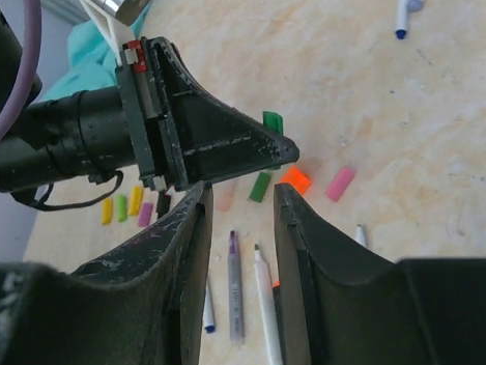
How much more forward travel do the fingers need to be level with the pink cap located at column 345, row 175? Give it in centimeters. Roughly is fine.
12cm more.
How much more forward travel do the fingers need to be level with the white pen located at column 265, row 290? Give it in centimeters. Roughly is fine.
5cm more.
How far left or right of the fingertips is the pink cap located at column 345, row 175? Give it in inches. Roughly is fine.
Best guess: 3in to the right.
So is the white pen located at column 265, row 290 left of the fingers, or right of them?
Should be right.
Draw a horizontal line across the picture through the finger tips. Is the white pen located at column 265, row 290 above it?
No.
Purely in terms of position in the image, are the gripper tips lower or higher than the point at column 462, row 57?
In the image, the gripper tips appear lower than the point at column 462, row 57.
